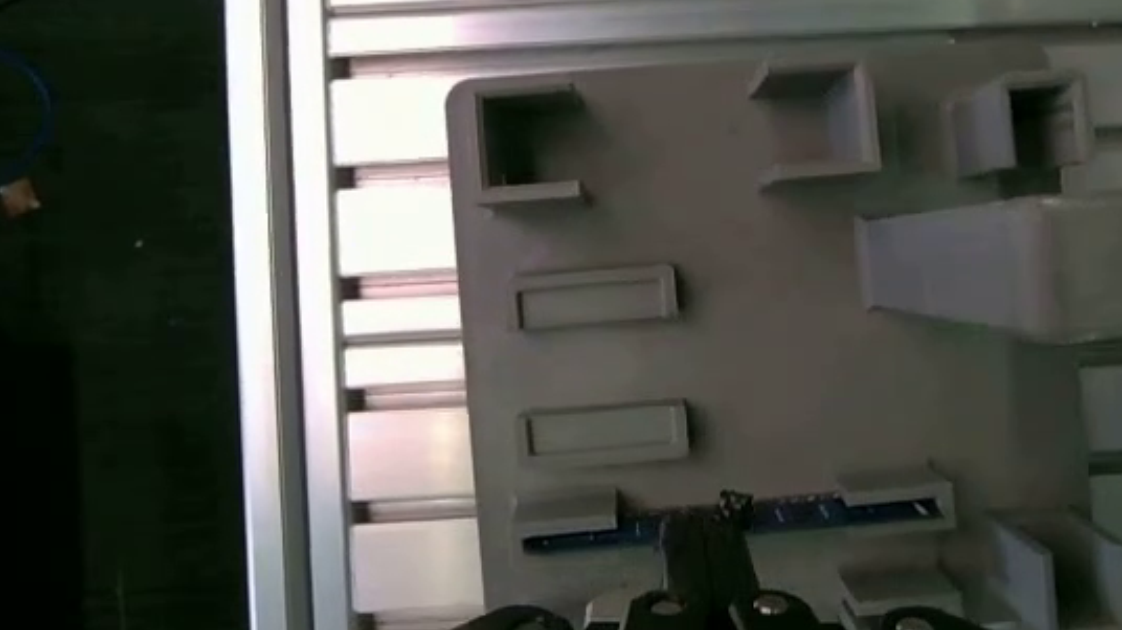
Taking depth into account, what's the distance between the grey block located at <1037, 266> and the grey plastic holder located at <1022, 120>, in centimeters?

14.2 centimeters

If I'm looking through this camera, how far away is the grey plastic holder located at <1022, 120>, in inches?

11.0 inches

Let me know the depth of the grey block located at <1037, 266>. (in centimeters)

15.7 centimeters

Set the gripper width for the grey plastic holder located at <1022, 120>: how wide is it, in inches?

1.7 inches

